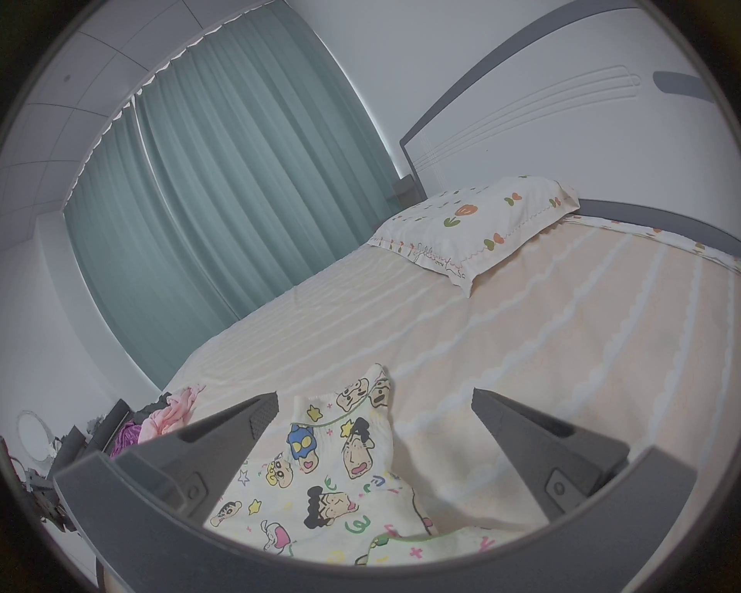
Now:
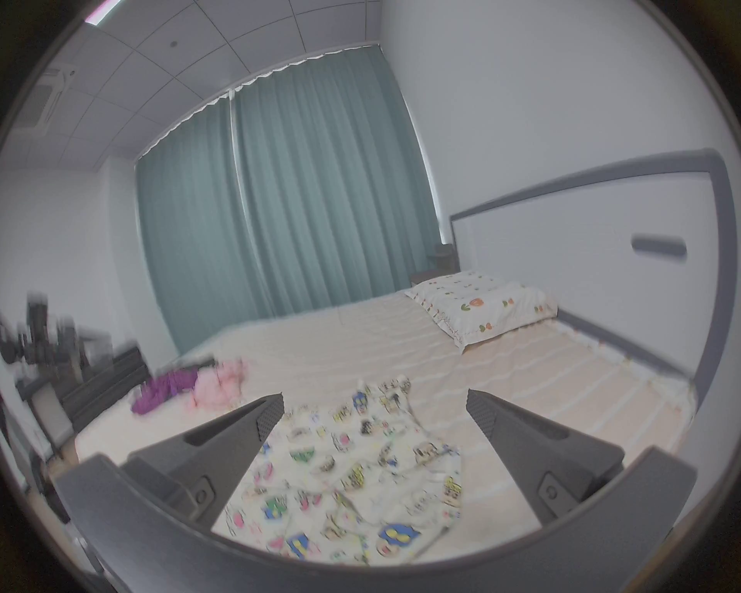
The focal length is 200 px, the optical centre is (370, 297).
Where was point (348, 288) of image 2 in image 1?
[306, 262]
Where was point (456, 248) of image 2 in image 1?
[417, 177]
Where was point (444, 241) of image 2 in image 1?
[401, 175]
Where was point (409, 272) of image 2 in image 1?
[371, 222]
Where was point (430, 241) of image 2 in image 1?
[385, 181]
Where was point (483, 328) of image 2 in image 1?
[491, 243]
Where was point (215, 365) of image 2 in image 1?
[161, 405]
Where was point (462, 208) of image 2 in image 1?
[411, 125]
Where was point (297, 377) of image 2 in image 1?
[234, 400]
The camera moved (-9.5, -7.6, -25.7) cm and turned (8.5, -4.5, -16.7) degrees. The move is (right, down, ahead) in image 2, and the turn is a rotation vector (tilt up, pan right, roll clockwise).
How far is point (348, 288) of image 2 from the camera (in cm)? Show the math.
In image 1: (306, 262)
Lens distortion: small
Without the rotation = (306, 262) rotated by (-8.5, 4.5, 16.7) degrees = (332, 278)
Parallax in x = 332 - 348 = -16 px
Pixels from centre = 332 - 370 = -38 px
Depth = (focal length · move right - pixels from centre · move ahead) / parallax = (200 · (-9.5) - (-38) · (-25.7)) / (-16) = (-1900 - 976.6) / (-16) = -2876.6 / (-16) = 179.8 cm
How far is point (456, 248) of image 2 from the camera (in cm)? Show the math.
In image 1: (417, 177)
Lens distortion: too large to triangulate
Estimated depth ≈ 137.4 cm
